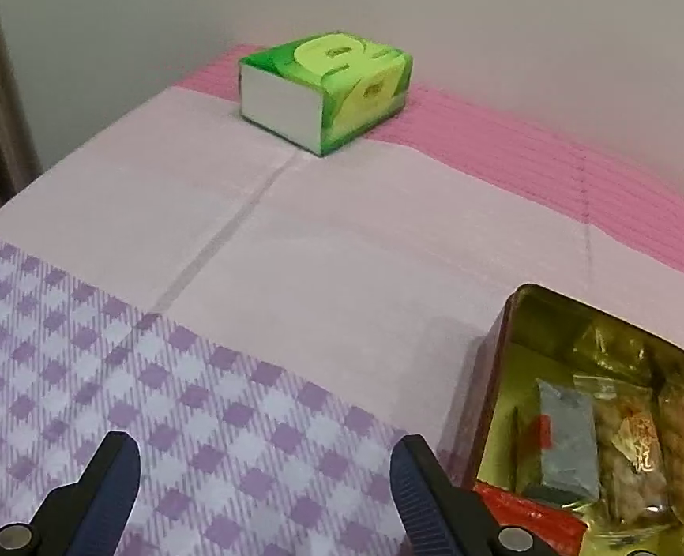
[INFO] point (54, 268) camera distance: 0.28 m
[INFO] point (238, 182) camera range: 0.36 m
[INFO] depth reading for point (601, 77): 0.43 m
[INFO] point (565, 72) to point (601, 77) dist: 0.04 m
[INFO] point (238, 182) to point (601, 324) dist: 0.27 m
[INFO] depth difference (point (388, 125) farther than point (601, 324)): 0.20 m
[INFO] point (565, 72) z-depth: 0.45 m
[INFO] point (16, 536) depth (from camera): 0.06 m
